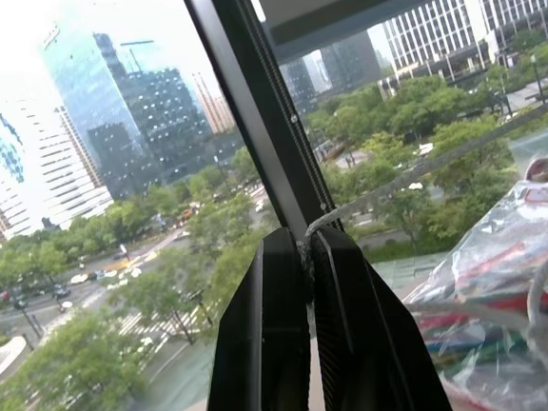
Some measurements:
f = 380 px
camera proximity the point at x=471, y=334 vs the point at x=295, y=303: point at x=295, y=303
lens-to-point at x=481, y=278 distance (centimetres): 37.1
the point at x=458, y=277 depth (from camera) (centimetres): 39.8
